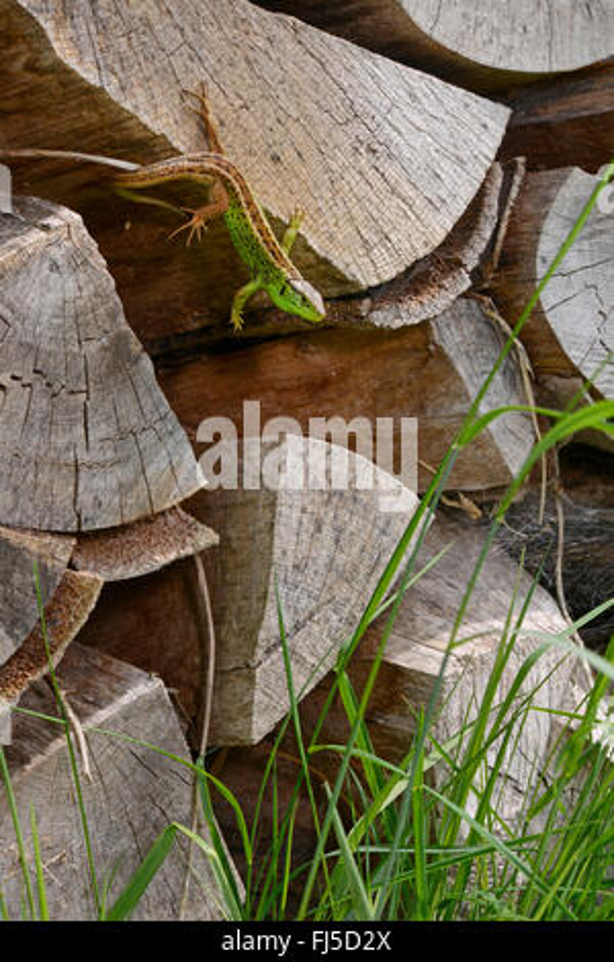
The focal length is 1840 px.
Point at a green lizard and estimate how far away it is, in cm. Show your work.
Position in the image: (236, 222)
Edges: (172, 158), (320, 320)
Apparent size = sqrt((320 - 172)^2 + (320 - 158)^2) = 219 px
True size ≈ 9.3 cm
Depth = focal length * true size / apparent size = 1840 * 9.3 / 219 = 78.1 cm
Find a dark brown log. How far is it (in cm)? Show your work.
Position in the image: (373, 385)
Edges: (160, 373), (524, 398)
Apparent size = sqrt((524 - 160)^2 + (398 - 373)^2) = 365 px
True size ≈ 17.6 cm
Depth = focal length * true size / apparent size = 1840 * 17.6 / 365 = 88.7 cm
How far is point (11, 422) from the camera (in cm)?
69.5
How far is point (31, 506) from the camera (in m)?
0.698
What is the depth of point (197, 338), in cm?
85.8
